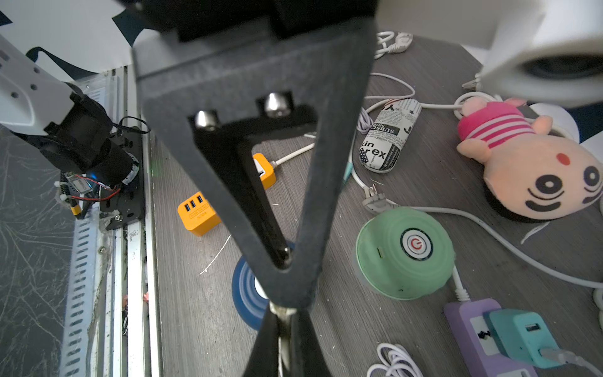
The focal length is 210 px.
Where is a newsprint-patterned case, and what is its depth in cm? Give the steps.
Position in the image: (388, 137)
Endpoints: (371, 125), (406, 141)
Span in pixels = sqrt((406 - 371)^2 + (141 - 125)^2) = 38 px
True span: about 5.8 cm
Distance from the camera = focal length * true span / span in pixels = 210 * 5.8 / 38 = 32.1 cm
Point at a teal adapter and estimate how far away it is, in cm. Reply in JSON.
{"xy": [518, 336], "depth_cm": 19.9}
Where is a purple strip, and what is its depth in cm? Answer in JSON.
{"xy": [473, 337], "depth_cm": 23.4}
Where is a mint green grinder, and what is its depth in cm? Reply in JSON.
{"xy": [404, 254], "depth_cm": 19.7}
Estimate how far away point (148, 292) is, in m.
0.314
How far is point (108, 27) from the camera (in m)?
0.473
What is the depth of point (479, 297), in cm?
27.2
